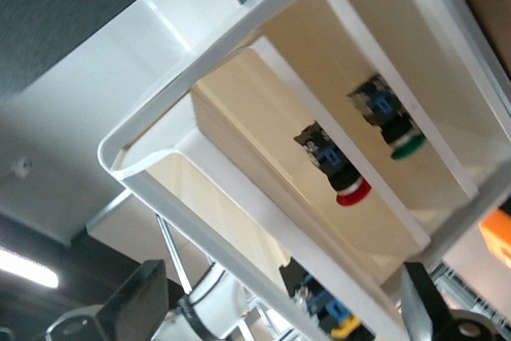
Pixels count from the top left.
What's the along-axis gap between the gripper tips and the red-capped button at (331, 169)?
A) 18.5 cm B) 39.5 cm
A) 18.5 cm
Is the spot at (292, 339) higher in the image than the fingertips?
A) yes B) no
B) no
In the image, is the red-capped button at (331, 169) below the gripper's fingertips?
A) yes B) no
B) no
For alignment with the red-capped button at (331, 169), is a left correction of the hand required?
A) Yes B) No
B) No
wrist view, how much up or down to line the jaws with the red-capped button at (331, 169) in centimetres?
up by 1.4 cm
